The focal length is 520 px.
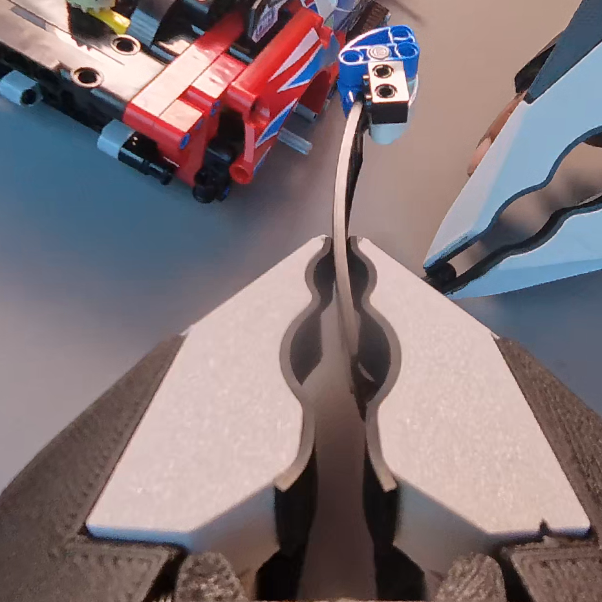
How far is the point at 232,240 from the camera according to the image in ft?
0.60

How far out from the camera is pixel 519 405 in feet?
0.26

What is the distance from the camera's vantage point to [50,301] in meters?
0.16

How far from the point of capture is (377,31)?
14.9 centimetres

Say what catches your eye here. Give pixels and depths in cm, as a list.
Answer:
- thin black curved panel [344, 180]: 13.5 cm

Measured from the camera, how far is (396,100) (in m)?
0.14

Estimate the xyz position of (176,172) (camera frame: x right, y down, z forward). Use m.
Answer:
(-0.039, -0.042, 0.172)

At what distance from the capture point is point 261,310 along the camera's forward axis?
0.339 feet

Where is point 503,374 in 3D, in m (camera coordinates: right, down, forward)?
(0.035, 0.012, 0.086)

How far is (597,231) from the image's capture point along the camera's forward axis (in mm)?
160

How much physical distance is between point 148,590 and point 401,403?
42 millimetres

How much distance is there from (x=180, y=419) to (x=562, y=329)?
0.572ft

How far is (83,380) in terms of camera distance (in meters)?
0.15

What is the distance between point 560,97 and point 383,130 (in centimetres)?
6.0
